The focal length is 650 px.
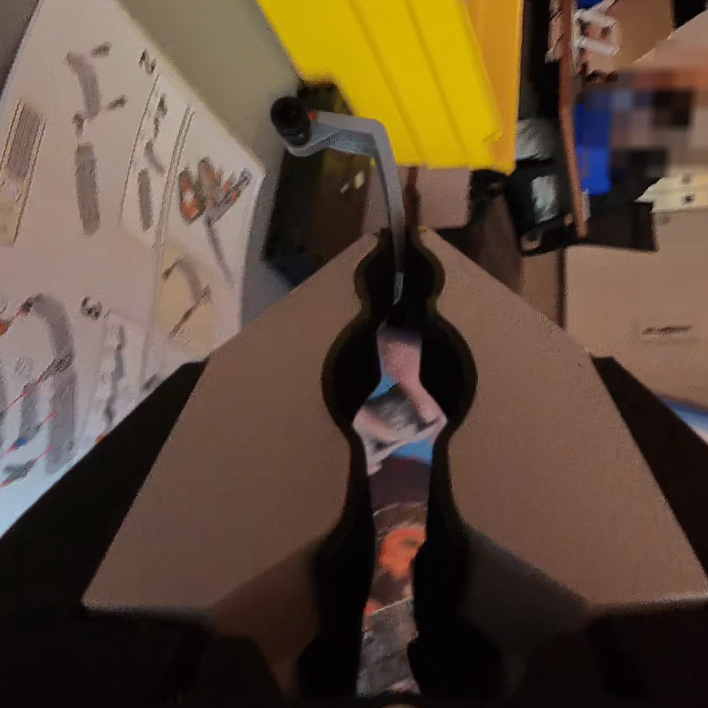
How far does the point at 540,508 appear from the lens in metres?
0.07

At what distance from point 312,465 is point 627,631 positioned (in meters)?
0.04

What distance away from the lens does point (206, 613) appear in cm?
6.8

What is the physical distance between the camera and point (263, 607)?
7.0 cm

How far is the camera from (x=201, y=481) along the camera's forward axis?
81 millimetres

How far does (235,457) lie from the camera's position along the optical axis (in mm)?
83

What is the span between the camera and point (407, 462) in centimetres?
30.4

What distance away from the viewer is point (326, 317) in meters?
0.10

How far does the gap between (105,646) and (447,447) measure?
0.04 metres

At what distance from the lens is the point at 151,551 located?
74 mm

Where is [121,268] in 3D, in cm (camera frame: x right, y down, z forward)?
(-7.5, -2.9, 22.2)

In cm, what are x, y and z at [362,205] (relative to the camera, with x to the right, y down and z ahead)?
(0.7, -8.6, 36.7)

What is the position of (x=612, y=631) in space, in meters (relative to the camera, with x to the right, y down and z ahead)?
(0.025, 0.026, 0.063)

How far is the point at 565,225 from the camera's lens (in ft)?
9.43
